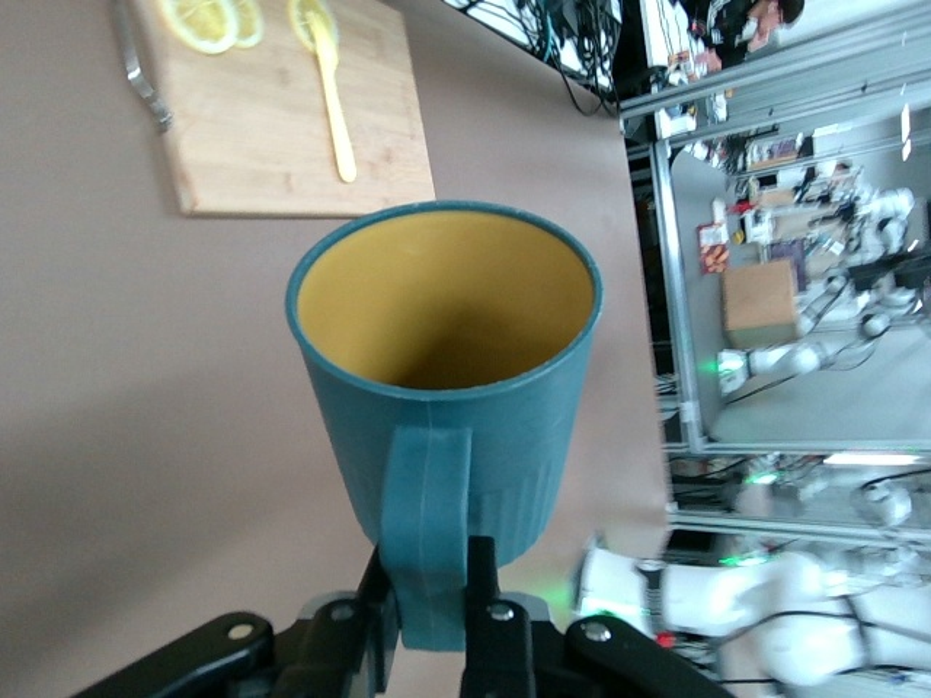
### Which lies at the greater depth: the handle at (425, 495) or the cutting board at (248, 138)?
The cutting board

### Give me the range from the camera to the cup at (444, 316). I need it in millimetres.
185 millimetres

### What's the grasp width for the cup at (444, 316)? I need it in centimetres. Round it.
7 centimetres

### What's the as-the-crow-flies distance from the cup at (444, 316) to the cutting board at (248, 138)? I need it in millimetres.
372 millimetres

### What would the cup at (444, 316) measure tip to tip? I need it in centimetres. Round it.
10 centimetres

